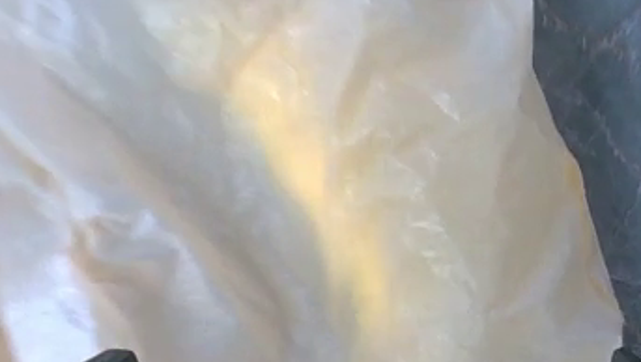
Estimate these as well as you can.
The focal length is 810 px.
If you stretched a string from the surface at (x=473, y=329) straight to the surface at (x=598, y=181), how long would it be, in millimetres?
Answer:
About 81 millimetres.
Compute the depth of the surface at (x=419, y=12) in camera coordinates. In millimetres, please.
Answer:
The depth is 177 millimetres.
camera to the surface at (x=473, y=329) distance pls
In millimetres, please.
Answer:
177 millimetres or so.
